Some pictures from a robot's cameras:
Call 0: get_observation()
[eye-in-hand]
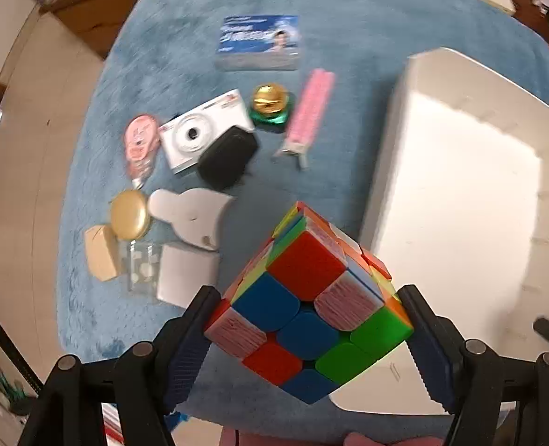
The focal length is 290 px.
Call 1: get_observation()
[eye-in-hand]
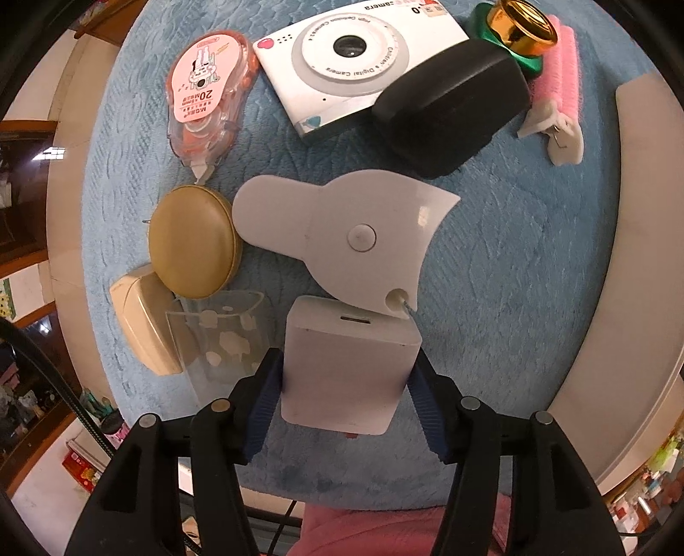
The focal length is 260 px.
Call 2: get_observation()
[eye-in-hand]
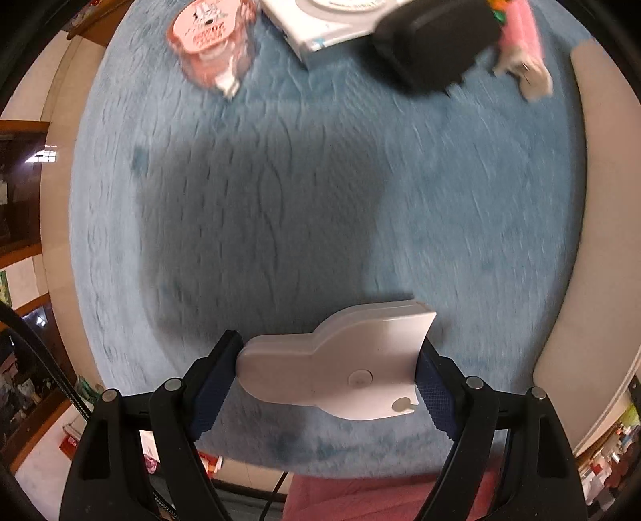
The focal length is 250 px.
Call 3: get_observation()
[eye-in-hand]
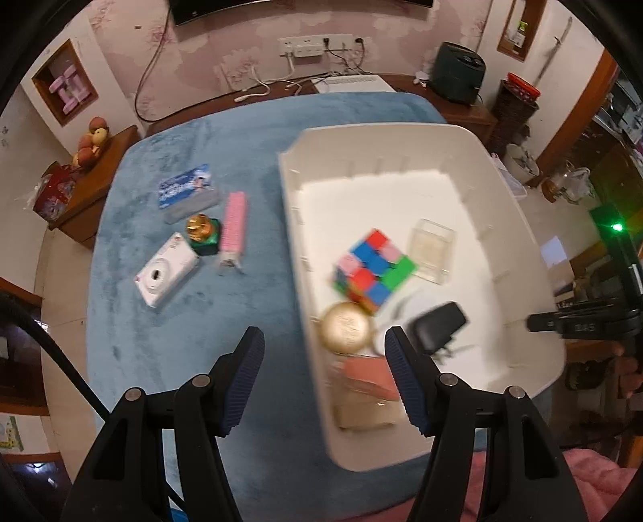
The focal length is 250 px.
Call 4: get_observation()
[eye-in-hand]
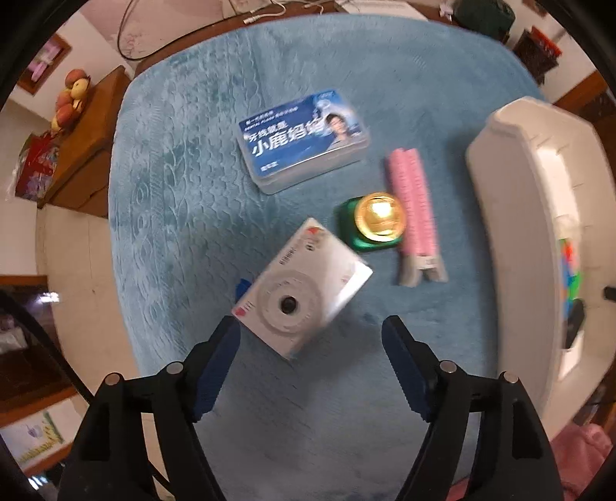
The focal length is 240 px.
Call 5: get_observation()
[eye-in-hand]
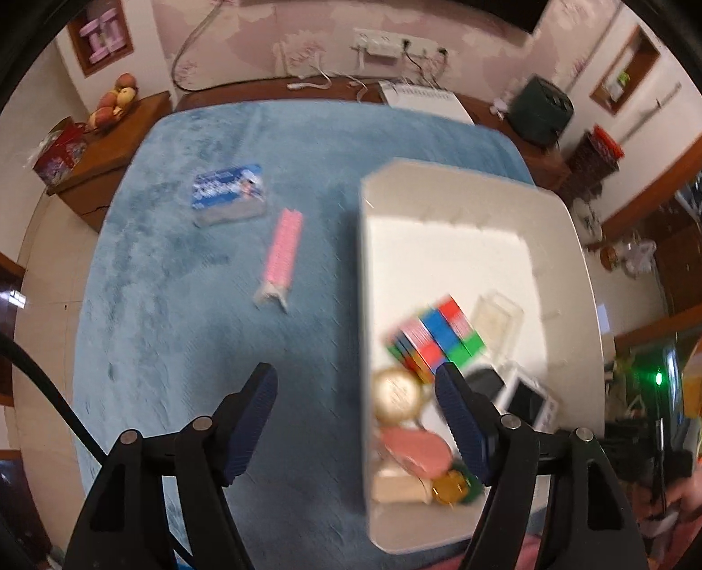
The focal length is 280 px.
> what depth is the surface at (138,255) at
Approximately 10.2 inches.
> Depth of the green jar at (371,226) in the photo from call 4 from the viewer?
Approximately 5.3 inches.
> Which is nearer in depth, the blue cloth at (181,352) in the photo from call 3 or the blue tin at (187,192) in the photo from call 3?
The blue cloth.
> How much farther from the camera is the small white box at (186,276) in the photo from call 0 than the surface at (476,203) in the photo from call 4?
3.4 inches.
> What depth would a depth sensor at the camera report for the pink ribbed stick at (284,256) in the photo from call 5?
Approximately 10.0 inches.
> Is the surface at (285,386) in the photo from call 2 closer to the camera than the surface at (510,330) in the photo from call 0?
Yes.
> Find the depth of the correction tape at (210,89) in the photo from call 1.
Approximately 3.2 inches.
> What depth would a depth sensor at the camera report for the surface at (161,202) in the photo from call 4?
Approximately 7.2 inches.
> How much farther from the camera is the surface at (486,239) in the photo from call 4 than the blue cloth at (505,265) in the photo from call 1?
2.3 inches.
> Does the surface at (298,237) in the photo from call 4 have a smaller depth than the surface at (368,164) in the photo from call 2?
No.
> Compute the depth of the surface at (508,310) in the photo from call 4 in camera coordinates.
Approximately 5.7 inches.
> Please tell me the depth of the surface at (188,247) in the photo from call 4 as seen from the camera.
Approximately 7.1 inches.
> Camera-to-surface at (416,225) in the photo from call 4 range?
Approximately 6.0 inches.
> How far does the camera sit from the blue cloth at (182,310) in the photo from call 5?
Approximately 9.7 inches.
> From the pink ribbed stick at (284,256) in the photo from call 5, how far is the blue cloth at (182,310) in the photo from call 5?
Approximately 4.8 inches.
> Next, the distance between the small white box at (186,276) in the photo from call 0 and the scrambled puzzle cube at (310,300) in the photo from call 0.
Approximately 7.8 inches.
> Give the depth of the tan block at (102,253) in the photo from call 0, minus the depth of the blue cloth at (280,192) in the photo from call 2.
6.8 inches.
